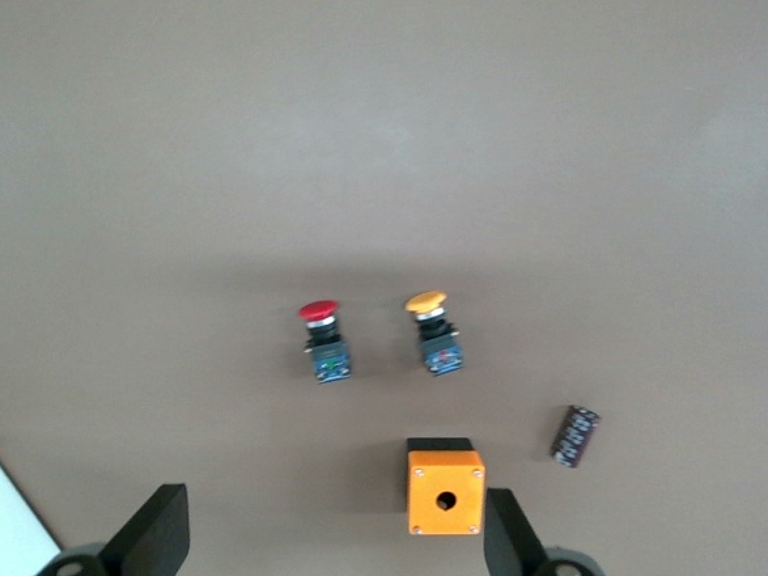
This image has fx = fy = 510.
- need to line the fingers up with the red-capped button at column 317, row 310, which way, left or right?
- left
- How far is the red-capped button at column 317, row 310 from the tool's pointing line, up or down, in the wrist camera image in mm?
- 26 mm up
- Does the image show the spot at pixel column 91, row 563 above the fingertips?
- no
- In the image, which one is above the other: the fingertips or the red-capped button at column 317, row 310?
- the red-capped button at column 317, row 310
